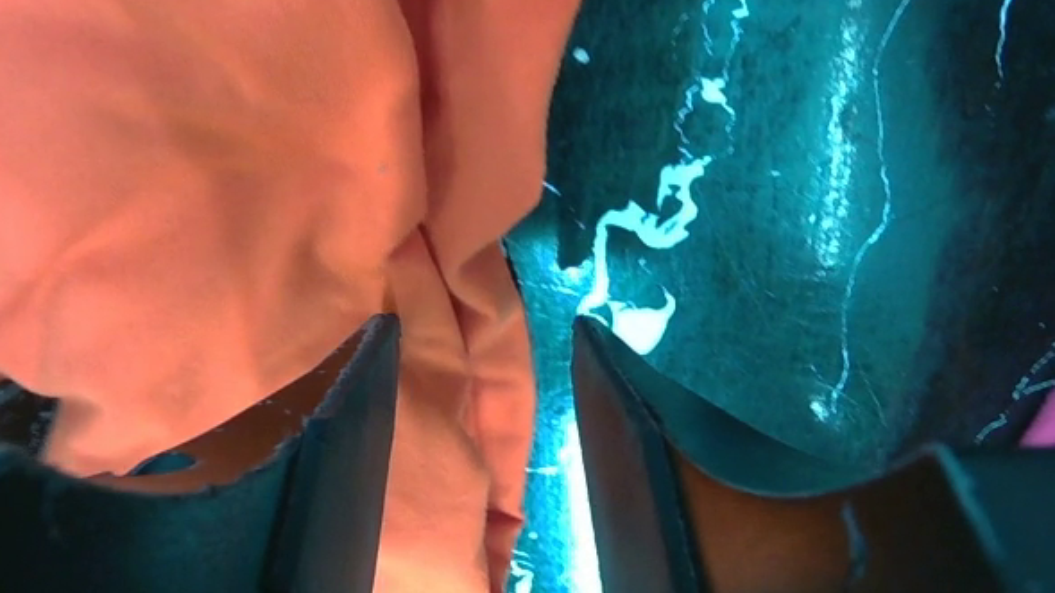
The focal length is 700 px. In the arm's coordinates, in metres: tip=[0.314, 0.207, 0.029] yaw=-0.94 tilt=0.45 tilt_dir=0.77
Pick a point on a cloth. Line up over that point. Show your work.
Cloth: at (237, 47)
Spot straight below the gripper: (483, 314)
Gap right in the image ≈ -0.037 m
Gap up in the image ≈ 0.061 m
Image right, in the arm's axes = (cos(yaw), sin(yaw)) = (cos(-0.94), sin(-0.94)) = (0.590, -0.808)
Image up, in the arm's axes = (-sin(yaw), cos(yaw)) = (0.808, 0.590)
Move = gap right × image right + gap up × image up = -0.037 × (0.590, -0.808) + 0.061 × (0.808, 0.590) = (0.027, 0.066) m
Target = tip + move = (0.314, 0.207) + (0.027, 0.066) = (0.341, 0.273) m
Distance to move = √(0.027² + 0.066²) = 0.071 m
Lined up already (within 0.02 m)? 0.071 ≥ 0.02, so no
